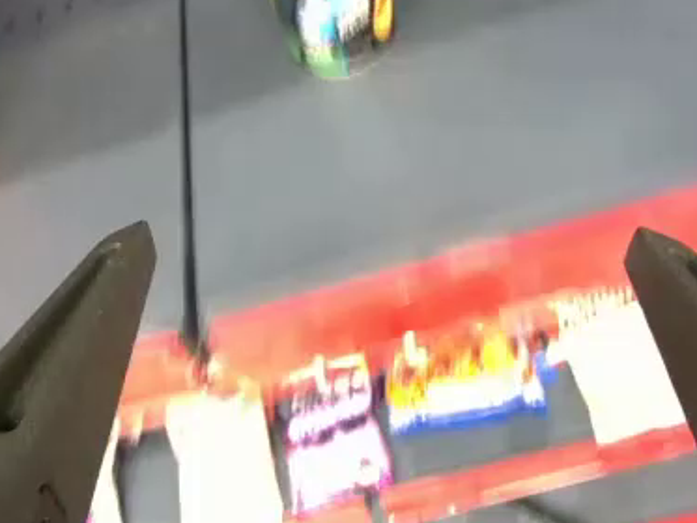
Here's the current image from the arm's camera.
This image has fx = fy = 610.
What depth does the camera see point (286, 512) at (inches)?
about 25.1 inches
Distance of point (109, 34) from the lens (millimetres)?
about 455 millimetres
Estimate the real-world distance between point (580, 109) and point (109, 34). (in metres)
about 0.341 metres
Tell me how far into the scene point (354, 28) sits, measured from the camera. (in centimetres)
about 33.8 centimetres
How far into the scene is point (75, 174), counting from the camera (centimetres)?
about 37.8 centimetres
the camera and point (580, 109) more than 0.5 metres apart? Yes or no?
no
